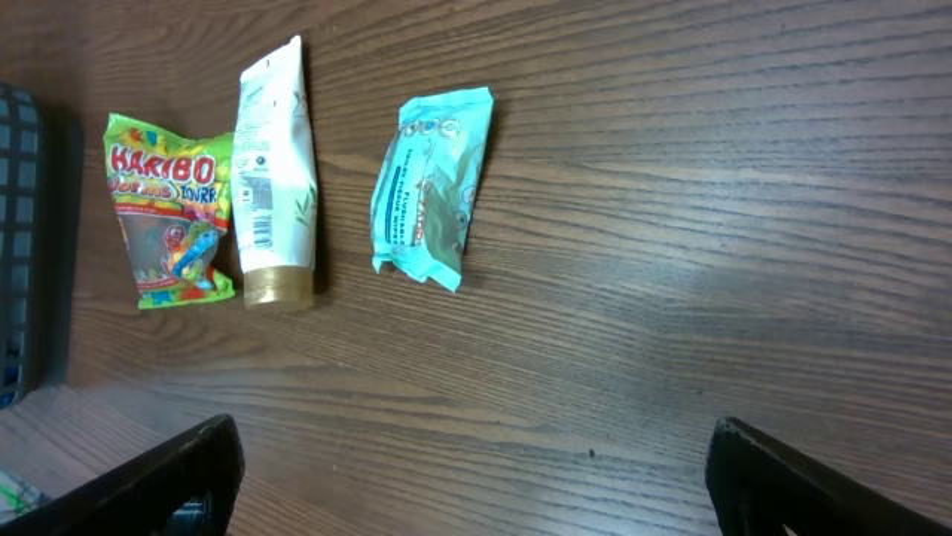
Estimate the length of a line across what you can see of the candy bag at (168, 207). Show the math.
Actual size ≈ 16.2 cm
Endpoints: (168, 131), (169, 305)
Size in the image = √((169 - 168)² + (305 - 131)²) = 174 px
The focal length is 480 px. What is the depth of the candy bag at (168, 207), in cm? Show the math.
Depth = focal length × actual size / size in the image = 480 × 16.2 / 174 = 44.7 cm
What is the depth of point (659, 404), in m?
0.272
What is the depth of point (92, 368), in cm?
54.0
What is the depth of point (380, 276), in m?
0.359
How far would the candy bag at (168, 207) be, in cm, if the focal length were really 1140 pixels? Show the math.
Depth = focal length × actual size / size in the image = 1140 × 16.2 / 174 = 106.1 cm
